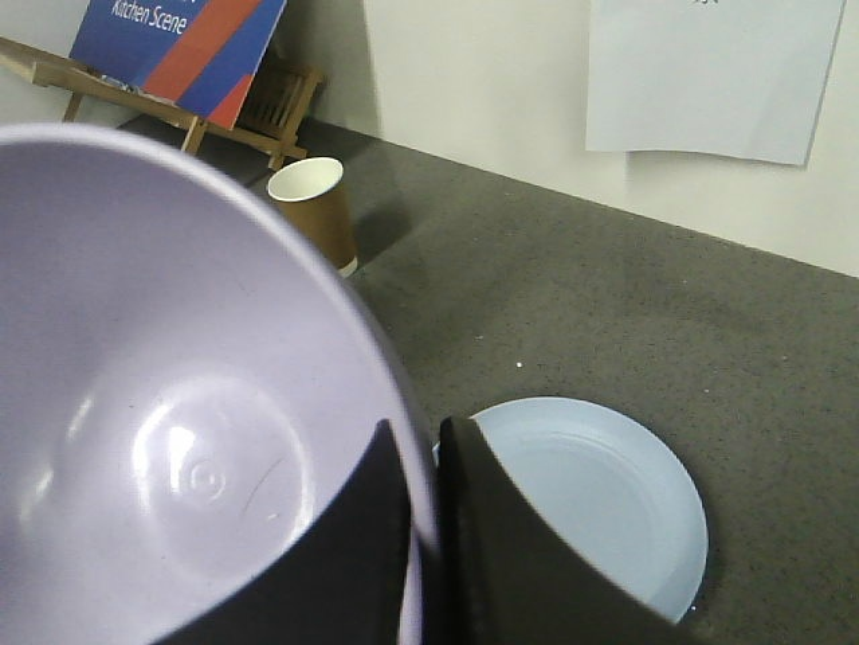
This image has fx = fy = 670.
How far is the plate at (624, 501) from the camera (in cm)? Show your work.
Physical size ≈ 19.4 cm
Edges: (513, 400), (702, 572)
Apparent size = √((702 − 513)² + (572 − 400)²) = 256 px
Depth = focal length × physical size ÷ apparent size = 670 × 19.4 ÷ 256 = 50.8 cm
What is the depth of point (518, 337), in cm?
68.1
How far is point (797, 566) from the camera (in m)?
0.465
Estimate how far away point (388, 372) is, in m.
0.110
